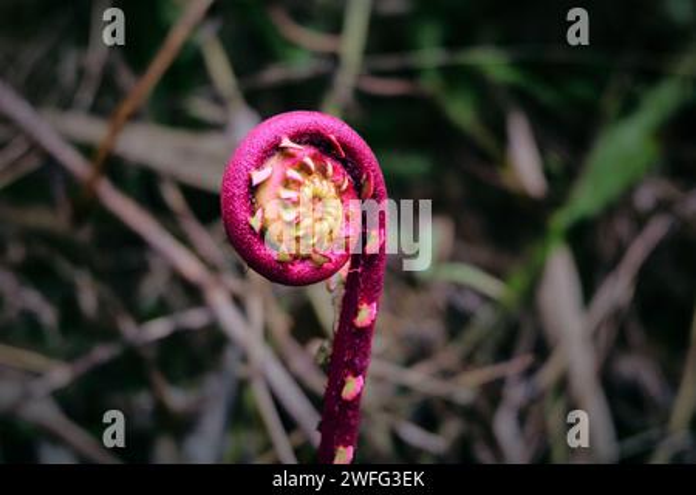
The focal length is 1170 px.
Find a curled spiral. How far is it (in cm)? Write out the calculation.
Position in the image: (314, 238)
Opposite edges: (286, 115), (351, 458)
Apparent span = √((351 − 286)² + (458 − 115)²) = 349 px
Actual span ≈ 5.2 cm
Depth = focal length × actual span / apparent span = 1170 × 5.2 / 349 = 17.4 cm
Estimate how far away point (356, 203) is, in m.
0.177
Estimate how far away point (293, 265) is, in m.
0.174
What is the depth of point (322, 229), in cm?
17.5
